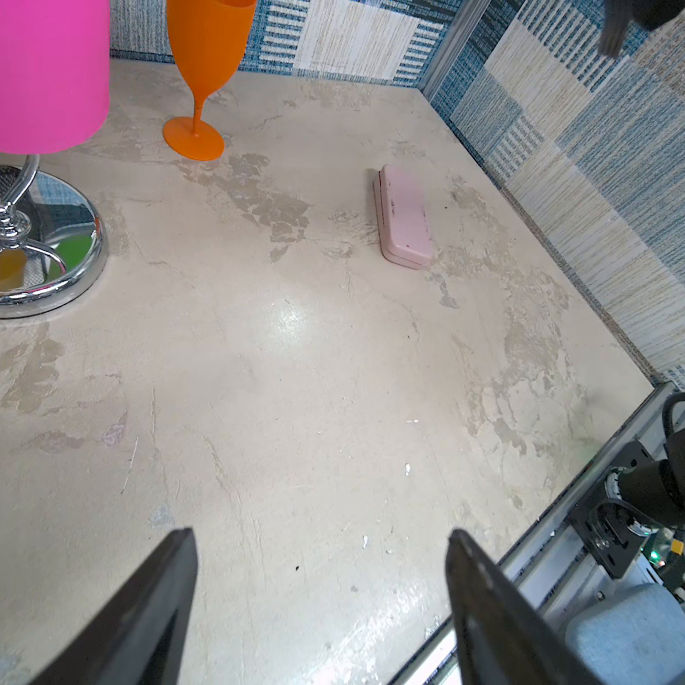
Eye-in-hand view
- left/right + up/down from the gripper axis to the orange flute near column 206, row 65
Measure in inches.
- To line the gripper up with the orange flute near column 206, row 65 in its own frame, it should move 4.5 in to the left and 5.4 in up.
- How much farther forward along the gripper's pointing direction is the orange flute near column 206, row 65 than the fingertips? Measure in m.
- The approach-axis offset between the TCP and the orange flute near column 206, row 65 is 0.393 m.
